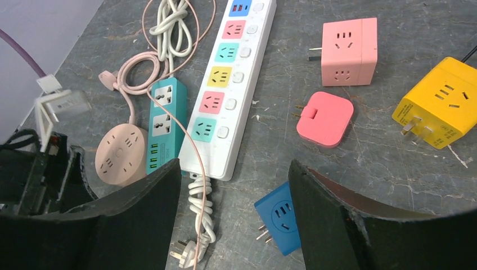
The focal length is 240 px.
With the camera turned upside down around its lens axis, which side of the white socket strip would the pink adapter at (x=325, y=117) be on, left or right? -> left
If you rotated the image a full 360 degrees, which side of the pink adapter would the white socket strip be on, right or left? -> left
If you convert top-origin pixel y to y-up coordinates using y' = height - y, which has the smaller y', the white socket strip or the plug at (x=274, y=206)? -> the plug
